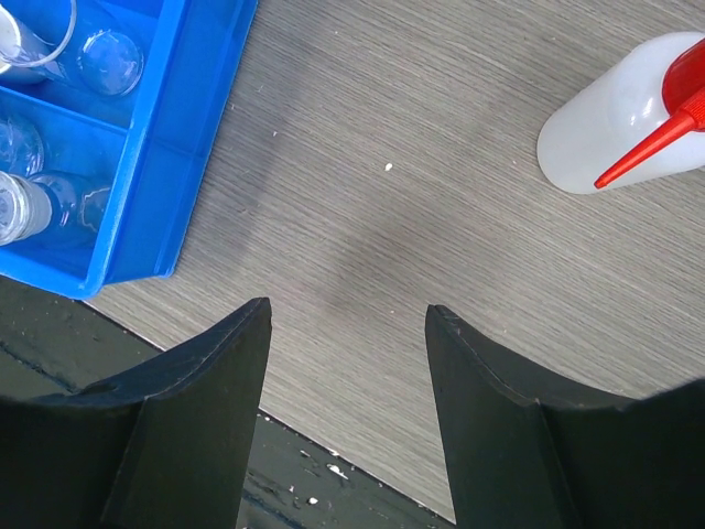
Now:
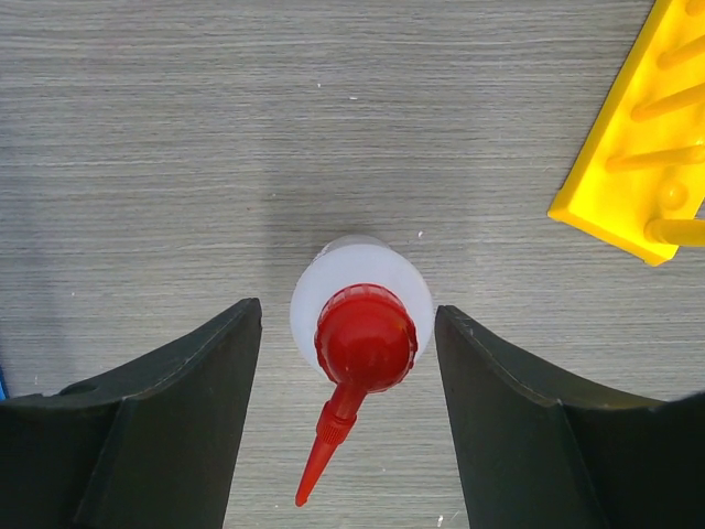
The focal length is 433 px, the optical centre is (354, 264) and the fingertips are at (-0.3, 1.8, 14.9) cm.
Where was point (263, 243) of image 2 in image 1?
[520, 74]
